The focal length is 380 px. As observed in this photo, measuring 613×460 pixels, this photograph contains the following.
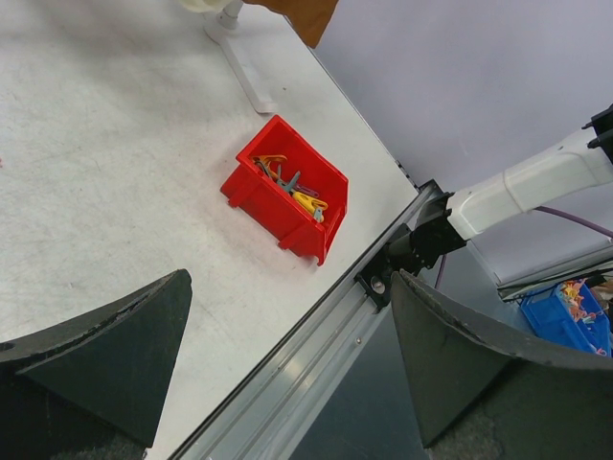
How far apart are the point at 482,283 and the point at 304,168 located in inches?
20.24

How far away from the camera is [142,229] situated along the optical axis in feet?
1.372

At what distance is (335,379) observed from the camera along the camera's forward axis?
0.484 m

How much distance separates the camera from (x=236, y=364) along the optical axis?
0.414m

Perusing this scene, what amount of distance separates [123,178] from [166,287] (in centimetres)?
36.0

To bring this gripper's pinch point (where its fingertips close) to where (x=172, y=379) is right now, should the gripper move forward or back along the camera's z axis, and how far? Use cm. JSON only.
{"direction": "forward", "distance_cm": 22.1}

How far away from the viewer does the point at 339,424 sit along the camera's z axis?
1.503 ft

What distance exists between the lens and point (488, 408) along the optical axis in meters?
0.071

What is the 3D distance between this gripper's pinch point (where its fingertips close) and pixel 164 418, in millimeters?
284

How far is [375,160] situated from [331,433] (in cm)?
52.7

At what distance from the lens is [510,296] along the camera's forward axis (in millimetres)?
840

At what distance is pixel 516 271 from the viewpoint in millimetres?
848

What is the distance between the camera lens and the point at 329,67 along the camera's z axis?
0.896 metres

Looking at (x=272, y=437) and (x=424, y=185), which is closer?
(x=272, y=437)

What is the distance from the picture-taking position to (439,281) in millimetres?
719

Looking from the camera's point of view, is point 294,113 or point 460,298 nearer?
point 294,113

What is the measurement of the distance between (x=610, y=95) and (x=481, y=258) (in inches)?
15.27

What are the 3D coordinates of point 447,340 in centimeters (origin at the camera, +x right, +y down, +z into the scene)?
(3.4, 2.6, 9.0)

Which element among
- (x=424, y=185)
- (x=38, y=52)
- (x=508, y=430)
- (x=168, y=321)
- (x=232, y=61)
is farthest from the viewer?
(x=424, y=185)

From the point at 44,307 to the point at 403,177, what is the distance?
2.252ft

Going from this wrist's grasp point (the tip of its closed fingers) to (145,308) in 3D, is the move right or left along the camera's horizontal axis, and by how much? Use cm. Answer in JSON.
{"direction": "left", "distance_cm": 4.0}

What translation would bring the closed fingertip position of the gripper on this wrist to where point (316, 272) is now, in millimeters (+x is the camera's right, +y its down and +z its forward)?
(22, 38, 395)

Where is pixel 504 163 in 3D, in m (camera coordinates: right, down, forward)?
(0.414, -0.147, 0.774)

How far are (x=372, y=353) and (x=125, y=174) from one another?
40.2cm

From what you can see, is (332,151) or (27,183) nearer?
(27,183)

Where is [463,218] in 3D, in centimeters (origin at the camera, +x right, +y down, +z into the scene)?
(22.1, -2.1, 52.2)

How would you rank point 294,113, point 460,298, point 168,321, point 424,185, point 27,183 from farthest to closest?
point 424,185 → point 460,298 → point 294,113 → point 27,183 → point 168,321
